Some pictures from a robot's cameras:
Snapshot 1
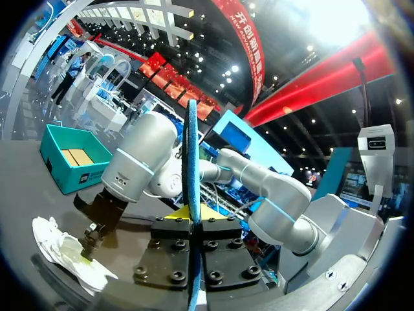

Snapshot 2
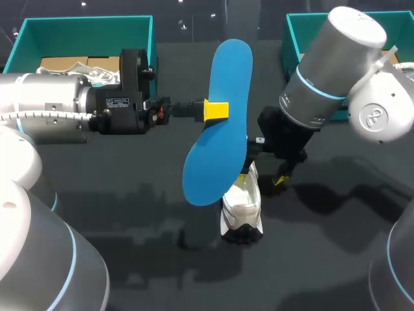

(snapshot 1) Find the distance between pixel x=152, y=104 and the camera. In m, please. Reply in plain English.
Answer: I'd say 5.46 m.
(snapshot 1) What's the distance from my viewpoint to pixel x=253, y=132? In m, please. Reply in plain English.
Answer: Its depth is about 2.38 m.
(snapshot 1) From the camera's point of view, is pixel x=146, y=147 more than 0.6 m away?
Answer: No.
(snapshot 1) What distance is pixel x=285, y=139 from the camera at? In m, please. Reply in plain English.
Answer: That's 5.52 m.
